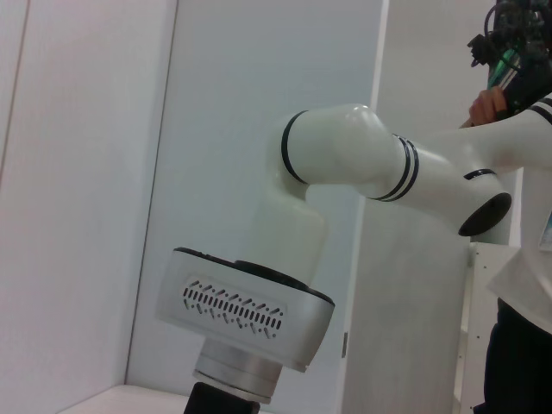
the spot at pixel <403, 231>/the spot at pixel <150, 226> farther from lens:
The spot at pixel <403, 231>.
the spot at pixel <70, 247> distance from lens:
75 centimetres.
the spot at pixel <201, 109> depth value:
99 centimetres.
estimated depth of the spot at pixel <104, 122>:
81 centimetres.
